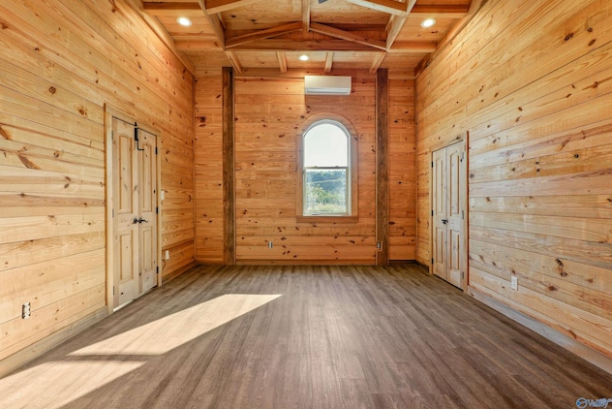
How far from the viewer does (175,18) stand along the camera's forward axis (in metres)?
3.81

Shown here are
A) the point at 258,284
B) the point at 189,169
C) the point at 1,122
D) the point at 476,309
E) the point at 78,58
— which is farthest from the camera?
the point at 189,169

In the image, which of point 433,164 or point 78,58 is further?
point 433,164

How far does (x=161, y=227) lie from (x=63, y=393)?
256cm

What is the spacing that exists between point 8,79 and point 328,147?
14.0 ft

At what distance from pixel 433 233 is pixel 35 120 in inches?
194

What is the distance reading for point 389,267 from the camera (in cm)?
518

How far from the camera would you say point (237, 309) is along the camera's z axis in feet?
10.2

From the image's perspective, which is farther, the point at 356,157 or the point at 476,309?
the point at 356,157

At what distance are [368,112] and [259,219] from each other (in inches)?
111

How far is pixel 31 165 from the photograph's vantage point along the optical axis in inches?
84.2

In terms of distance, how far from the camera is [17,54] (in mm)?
2038

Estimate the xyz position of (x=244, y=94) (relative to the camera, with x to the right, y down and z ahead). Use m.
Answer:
(-1.13, -2.02, 5.29)

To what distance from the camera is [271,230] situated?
5288mm

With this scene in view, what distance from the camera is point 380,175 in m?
5.29

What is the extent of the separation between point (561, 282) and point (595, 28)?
1.90 metres

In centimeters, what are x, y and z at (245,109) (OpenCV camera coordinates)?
(-111, -175, 529)

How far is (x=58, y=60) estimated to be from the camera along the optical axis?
237cm

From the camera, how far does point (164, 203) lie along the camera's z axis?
4223 millimetres

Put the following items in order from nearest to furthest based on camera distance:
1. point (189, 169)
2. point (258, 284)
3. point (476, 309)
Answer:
point (476, 309), point (258, 284), point (189, 169)

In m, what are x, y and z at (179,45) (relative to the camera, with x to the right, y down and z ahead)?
(-1.92, -2.42, 4.38)

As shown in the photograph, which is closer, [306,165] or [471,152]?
[471,152]

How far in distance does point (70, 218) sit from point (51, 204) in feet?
0.71
